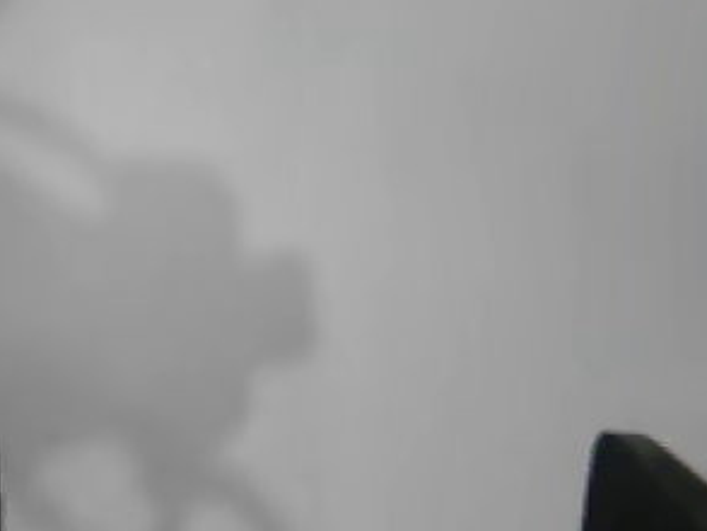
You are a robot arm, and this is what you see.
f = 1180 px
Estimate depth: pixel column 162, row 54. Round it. It's roughly 25 centimeters from the lens.
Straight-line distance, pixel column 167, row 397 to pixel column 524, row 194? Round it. Around 9 centimeters, point to point.
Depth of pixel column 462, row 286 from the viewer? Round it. It's roughly 26 centimeters from the lens.
